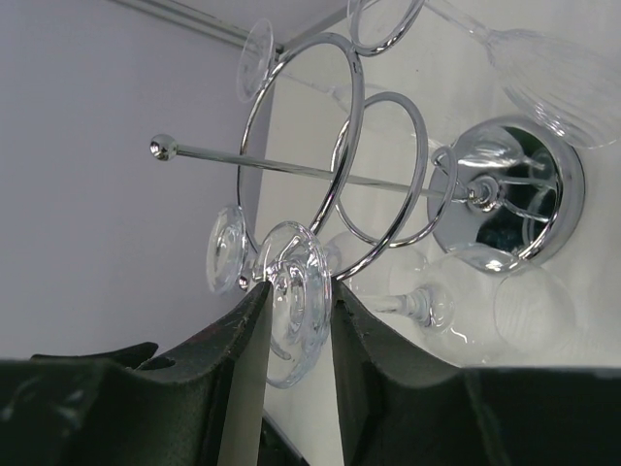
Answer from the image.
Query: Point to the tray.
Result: I can't tell, because I don't see any tray.
Query: Of the rack near (320,172) and the spot at pixel (199,16), is the latter farther from the camera?
Result: yes
Query: From this vantage point, how far off is the spot at pixel (4,283)? (Unit: millimeters) Tell me briefly.
Result: I'd estimate 666 mm.
